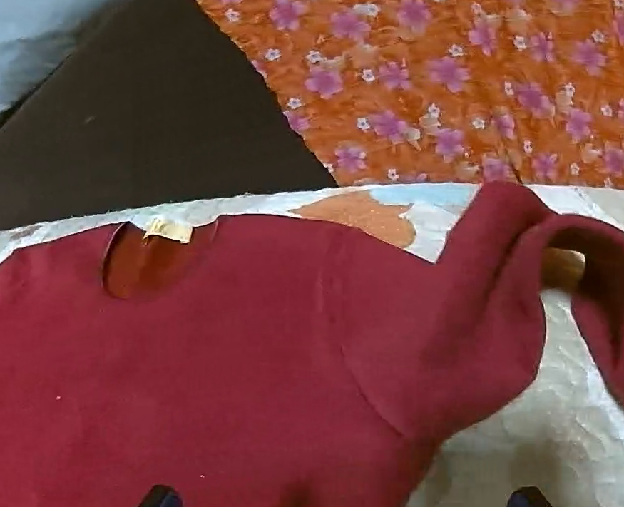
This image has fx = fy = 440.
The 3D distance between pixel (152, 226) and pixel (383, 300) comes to 20.3 cm.
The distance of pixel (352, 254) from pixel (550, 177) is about 25.6 cm.
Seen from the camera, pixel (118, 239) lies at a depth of 36.2 cm.
